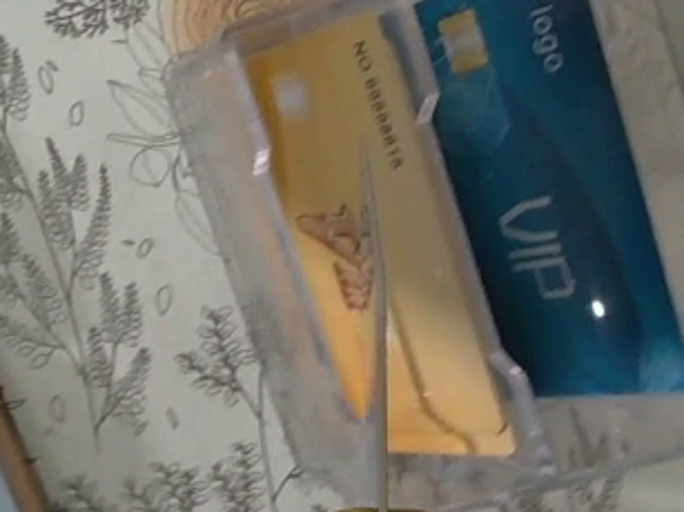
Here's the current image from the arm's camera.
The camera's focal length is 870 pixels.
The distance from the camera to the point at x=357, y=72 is 16.4 cm.
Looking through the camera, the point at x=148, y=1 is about 19.9 cm away.
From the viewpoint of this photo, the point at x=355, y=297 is 18.3 cm away.
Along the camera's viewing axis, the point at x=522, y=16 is 15.7 cm out.
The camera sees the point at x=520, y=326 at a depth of 17.1 cm.
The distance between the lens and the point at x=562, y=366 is 16.9 cm.
